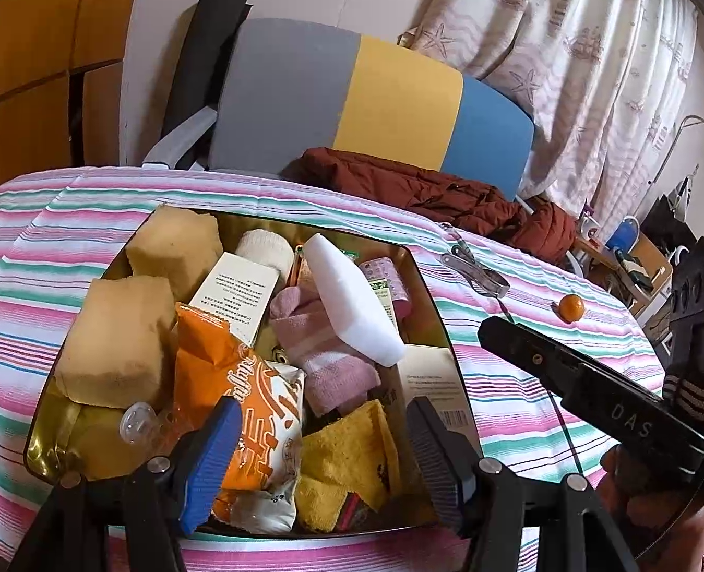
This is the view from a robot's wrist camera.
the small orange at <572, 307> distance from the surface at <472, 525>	56cm
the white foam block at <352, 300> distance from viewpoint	19cm
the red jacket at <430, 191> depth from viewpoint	95cm
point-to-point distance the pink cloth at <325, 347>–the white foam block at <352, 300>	3cm
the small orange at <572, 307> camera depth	48cm
